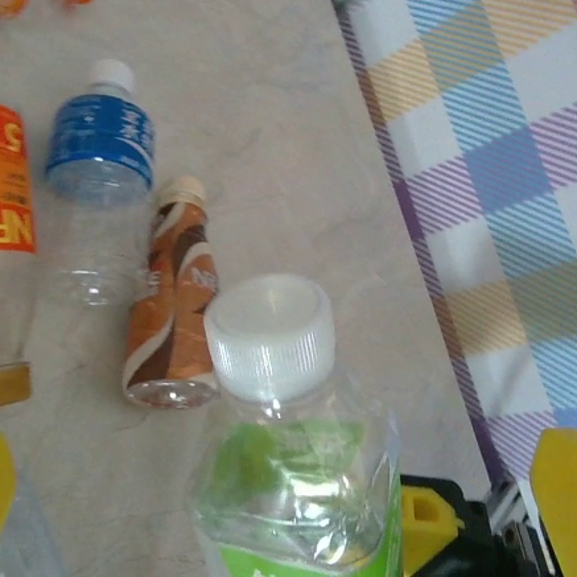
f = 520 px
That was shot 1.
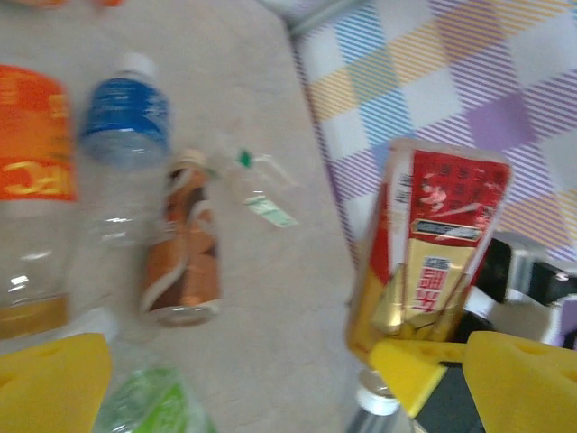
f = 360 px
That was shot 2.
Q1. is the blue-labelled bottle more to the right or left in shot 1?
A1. left

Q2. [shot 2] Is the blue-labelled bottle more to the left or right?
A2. left

